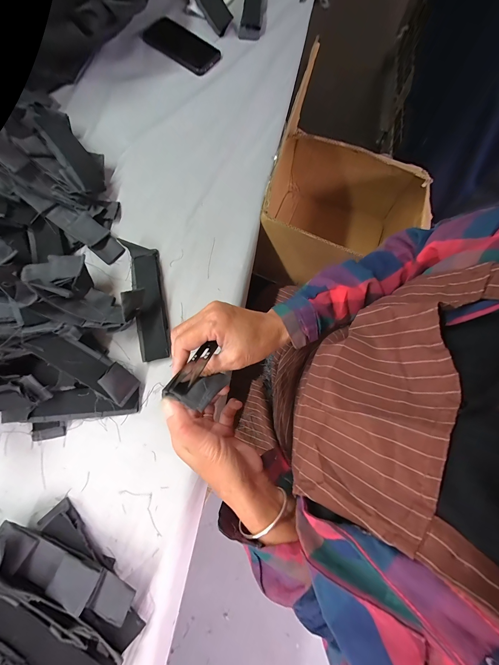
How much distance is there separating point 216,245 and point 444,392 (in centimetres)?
40.5

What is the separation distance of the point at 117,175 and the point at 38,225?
0.17m

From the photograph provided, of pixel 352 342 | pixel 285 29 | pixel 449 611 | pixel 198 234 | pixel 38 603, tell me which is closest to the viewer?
pixel 449 611

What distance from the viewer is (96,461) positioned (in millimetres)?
400

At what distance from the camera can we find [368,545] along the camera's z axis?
0.523 feet

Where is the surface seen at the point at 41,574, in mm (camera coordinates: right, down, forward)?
(-269, 313, 340)

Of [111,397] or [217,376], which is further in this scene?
[111,397]

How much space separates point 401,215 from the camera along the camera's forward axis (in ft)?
3.07

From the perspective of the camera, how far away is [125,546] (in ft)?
1.24

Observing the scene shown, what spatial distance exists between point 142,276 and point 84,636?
48.2 cm

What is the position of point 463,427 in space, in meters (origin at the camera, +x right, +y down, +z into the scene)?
(0.129, 0.057, 0.160)

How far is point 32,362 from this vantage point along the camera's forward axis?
39.0 centimetres

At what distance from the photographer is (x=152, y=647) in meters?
0.35

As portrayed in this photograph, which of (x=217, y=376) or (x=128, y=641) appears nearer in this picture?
(x=217, y=376)

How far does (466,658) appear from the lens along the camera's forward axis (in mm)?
115

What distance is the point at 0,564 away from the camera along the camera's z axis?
0.32m

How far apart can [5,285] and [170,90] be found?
0.51 meters

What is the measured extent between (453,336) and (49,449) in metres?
0.53

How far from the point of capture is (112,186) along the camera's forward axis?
0.50 metres

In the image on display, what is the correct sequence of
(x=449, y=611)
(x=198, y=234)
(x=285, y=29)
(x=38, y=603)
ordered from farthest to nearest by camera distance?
1. (x=285, y=29)
2. (x=198, y=234)
3. (x=38, y=603)
4. (x=449, y=611)

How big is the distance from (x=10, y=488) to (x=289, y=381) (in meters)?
0.44

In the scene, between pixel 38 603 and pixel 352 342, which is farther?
pixel 38 603

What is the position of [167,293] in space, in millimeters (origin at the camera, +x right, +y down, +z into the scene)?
(-142, -67, 458)
